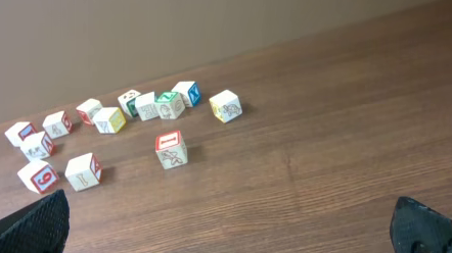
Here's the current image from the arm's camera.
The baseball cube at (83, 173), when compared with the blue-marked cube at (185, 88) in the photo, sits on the left.
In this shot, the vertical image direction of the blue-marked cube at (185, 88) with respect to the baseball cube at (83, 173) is up.
